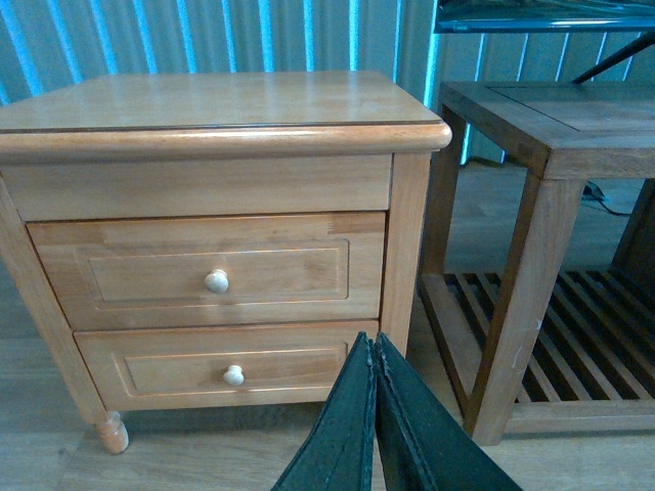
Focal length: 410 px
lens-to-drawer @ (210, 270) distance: 458 millimetres.
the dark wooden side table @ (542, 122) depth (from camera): 480 millimetres.
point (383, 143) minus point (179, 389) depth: -173 millimetres.
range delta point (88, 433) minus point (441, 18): 143 millimetres.
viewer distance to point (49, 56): 1446 millimetres.
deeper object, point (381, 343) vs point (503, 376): Point (503, 376).
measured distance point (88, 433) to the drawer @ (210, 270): 433 millimetres.
